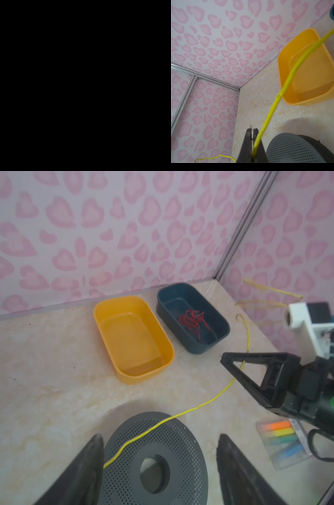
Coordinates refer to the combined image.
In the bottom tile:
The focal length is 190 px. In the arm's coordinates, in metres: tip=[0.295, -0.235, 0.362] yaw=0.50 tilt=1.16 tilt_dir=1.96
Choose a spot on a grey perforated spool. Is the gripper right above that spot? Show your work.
Grey perforated spool: at (159, 459)
Going straight down, the gripper lands at: (116, 484)
Offset right in the image ≈ 0.080 m
Offset up in the image ≈ 0.037 m
Image right, in the arm's axes = (cos(yaw), sin(yaw)) = (cos(0.50), sin(0.50)) = (0.878, 0.479)
Image up, in the arm's axes = (-sin(yaw), cos(yaw)) = (-0.479, 0.878)
Move = offset right × image right + offset up × image up = 0.080 × (0.878, 0.479) + 0.037 × (-0.479, 0.878) = (0.053, 0.071) m
Target = tip + move = (0.295, -0.235) + (0.053, 0.071) = (0.348, -0.164) m
Length of the move = √(0.053² + 0.071²) = 0.089 m
Lined up (within 0.02 m)? 0.089 ≥ 0.02, so no
